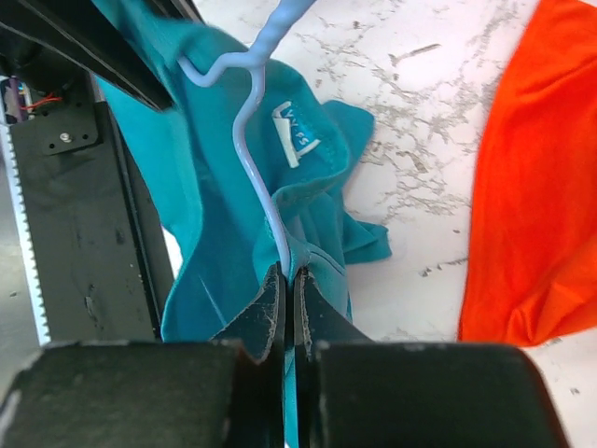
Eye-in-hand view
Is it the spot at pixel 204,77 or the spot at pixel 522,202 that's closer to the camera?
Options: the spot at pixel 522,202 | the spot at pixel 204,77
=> the spot at pixel 204,77
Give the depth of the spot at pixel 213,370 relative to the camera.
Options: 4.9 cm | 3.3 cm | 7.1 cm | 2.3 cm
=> 3.3 cm
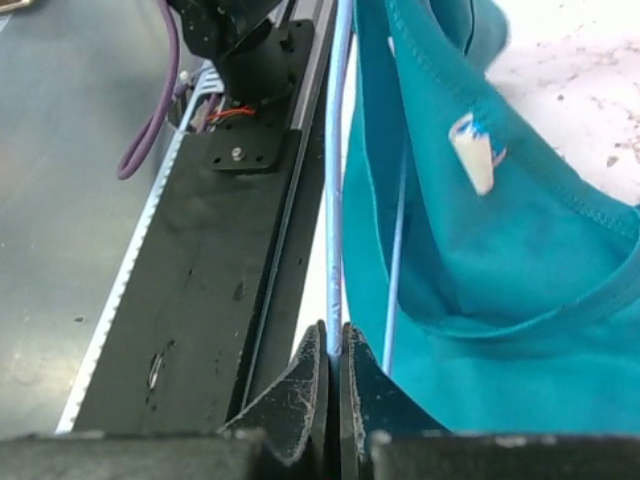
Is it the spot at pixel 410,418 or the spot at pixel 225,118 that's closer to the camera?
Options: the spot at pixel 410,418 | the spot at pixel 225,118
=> the spot at pixel 410,418
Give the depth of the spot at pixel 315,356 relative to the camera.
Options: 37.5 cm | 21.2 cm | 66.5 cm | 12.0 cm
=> 12.0 cm
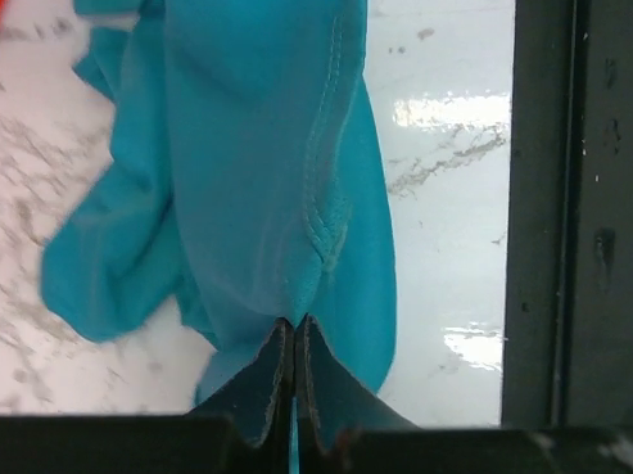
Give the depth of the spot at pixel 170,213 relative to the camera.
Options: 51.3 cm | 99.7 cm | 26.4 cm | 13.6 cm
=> 26.4 cm
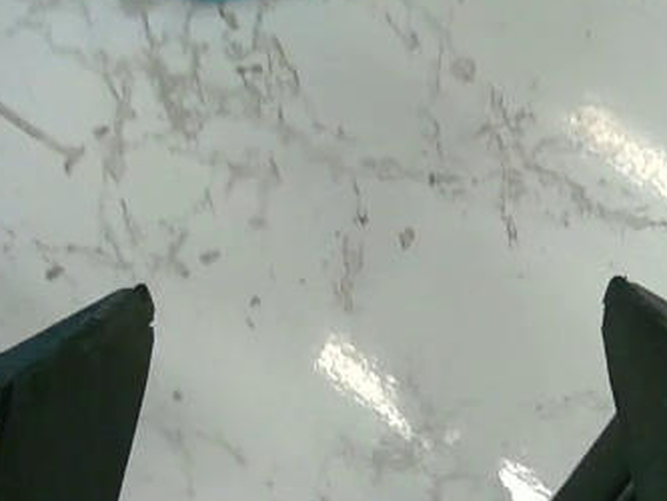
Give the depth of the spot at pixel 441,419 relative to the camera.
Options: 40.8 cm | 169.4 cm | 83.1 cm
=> 40.8 cm
